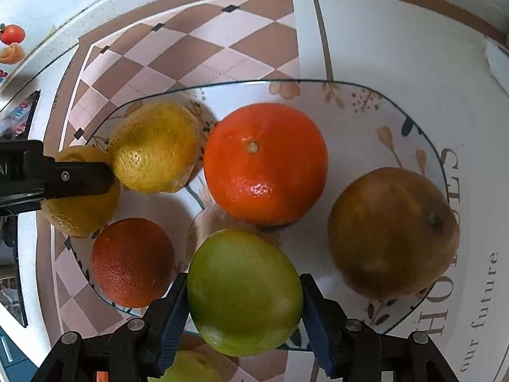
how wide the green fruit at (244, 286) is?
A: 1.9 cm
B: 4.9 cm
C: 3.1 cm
B: 4.9 cm
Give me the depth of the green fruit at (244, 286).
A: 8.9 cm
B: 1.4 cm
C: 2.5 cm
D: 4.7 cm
A: 8.9 cm
